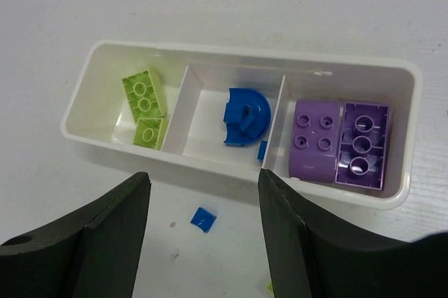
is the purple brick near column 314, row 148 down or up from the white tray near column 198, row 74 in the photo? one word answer down
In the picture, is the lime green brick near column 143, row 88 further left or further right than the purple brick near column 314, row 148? left
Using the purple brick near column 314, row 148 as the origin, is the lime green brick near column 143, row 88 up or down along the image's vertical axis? up
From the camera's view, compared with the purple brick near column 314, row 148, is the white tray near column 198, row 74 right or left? left
